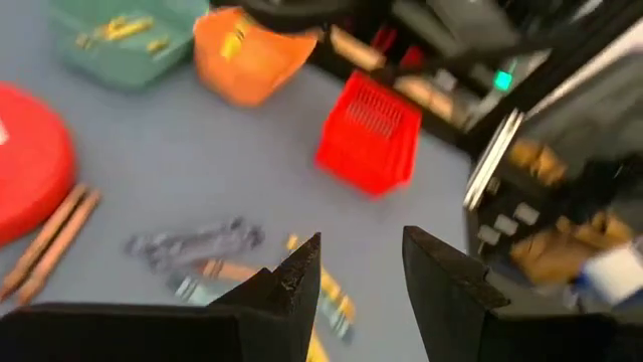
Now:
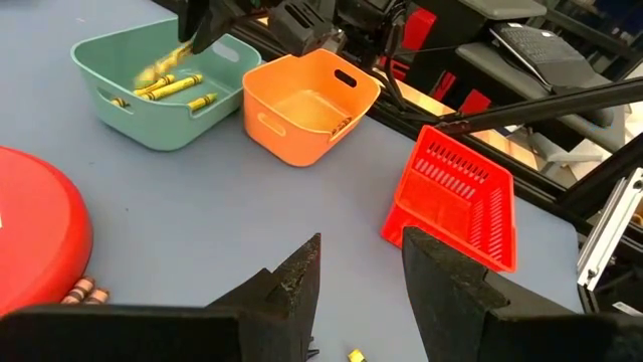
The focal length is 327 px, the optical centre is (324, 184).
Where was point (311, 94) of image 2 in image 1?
[256, 43]
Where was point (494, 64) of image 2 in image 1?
[422, 21]
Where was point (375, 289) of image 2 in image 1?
[307, 199]
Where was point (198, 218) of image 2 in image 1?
[162, 146]
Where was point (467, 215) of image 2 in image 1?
[385, 149]
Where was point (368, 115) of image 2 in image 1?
[306, 63]
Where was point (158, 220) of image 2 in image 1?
[129, 147]
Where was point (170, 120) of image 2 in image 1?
[131, 62]
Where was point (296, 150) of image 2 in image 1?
[243, 91]
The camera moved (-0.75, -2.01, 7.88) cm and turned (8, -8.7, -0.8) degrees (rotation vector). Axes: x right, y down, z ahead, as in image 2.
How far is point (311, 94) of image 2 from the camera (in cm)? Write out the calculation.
Match in image 1: (256, 43)
Lens distortion: small
Without the rotation = (256, 43) rotated by (-8, 8.7, 0.8) degrees = (310, 96)
Shift in y = 96 - 94 = 2 px, too small to triangulate
Depth by eye: about 42.5 cm
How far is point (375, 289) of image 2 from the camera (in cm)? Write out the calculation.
Match in image 1: (307, 199)
Lens distortion: small
Without the rotation = (307, 199) rotated by (-8, 8.7, 0.8) degrees = (356, 246)
Shift in y = 246 - 289 = -43 px
Pixels from centre = 246 - 184 = 62 px
Depth = (focal length * move down - pixels from centre * move ahead) / shift = (327 * (-2.01) - 62 * 7.88) / (-43) = (-657.27 - 488.56) / (-43) = -1145.83 / (-43) = 26.6 cm
